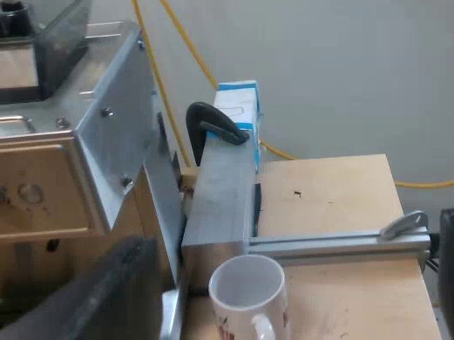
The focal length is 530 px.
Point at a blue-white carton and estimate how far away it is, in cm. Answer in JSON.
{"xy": [236, 109], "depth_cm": 92.3}
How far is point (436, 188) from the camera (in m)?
1.42
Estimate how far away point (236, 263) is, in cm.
59.5
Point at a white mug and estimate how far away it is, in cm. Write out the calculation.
Position in the image: (251, 291)
Edges: (209, 297), (287, 297)
Size in pixels = 287 - 209 = 78 px
Real size: about 8.1 cm
Depth = focal length * real size / size in pixels = 530 * 8.1 / 78 = 55.0 cm
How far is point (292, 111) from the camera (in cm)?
131.2
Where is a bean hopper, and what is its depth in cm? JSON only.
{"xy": [48, 26], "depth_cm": 44.1}
